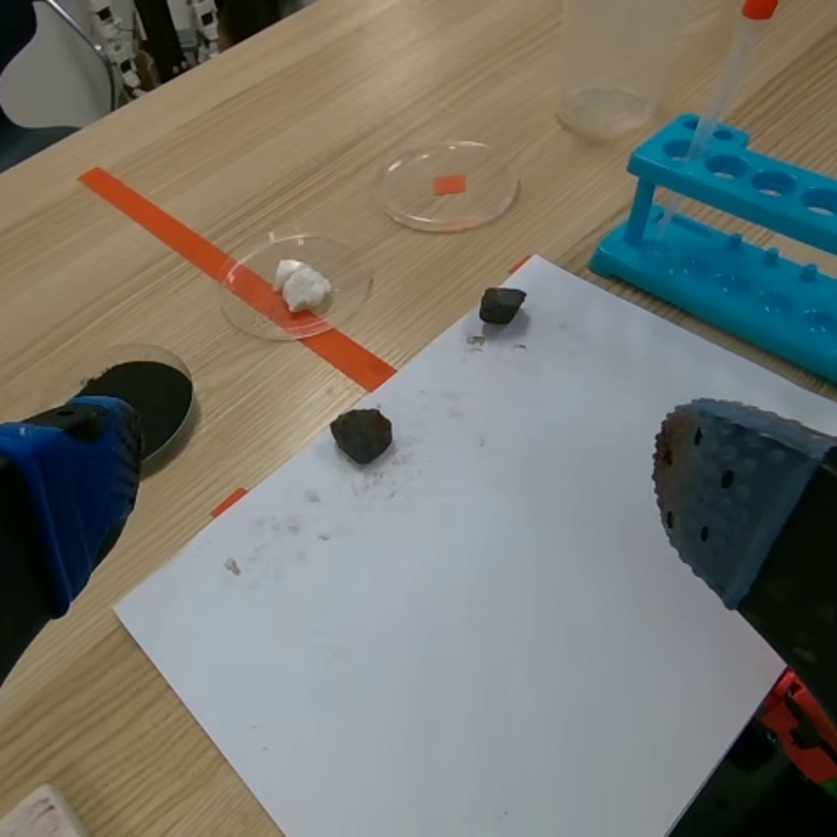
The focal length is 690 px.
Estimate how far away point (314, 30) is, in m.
0.62
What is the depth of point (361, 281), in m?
0.41
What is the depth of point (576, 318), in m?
0.36
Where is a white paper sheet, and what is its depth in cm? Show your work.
Location: (457, 637)
Opposite edges: (383, 387), (705, 779)
Span in pixels = √((705 − 383)² + (779 − 387)²) = 507 px
Real span ≈ 21.2 cm
Depth = focal length × real span ÷ span in pixels = 690 × 21.2 ÷ 507 = 28.9 cm
